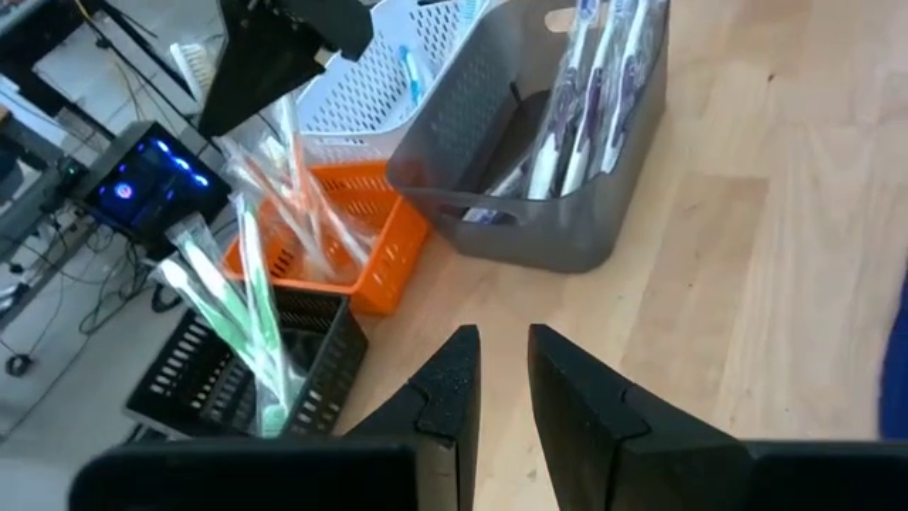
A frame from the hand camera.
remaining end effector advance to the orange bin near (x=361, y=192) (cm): 27.6
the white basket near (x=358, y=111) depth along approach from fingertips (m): 0.371
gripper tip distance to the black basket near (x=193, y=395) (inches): 12.9
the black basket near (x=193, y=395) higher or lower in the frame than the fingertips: lower
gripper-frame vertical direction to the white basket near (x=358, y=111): up
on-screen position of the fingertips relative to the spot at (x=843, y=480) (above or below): above
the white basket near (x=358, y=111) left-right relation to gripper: left
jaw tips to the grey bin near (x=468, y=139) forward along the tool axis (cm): 27.5
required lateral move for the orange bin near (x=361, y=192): left
